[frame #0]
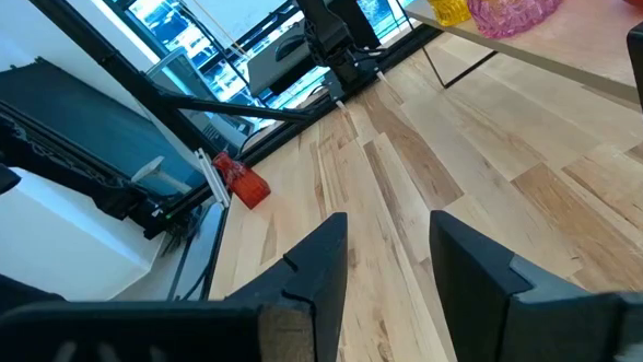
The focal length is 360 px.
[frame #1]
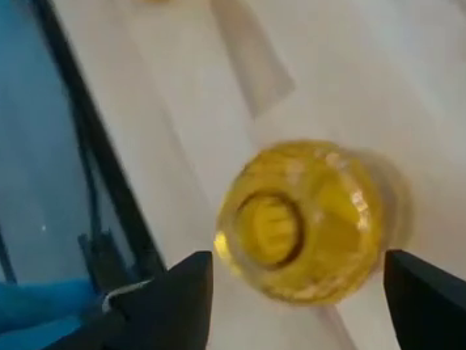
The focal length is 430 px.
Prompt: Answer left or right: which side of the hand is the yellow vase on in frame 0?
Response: right

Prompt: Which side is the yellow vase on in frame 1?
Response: right

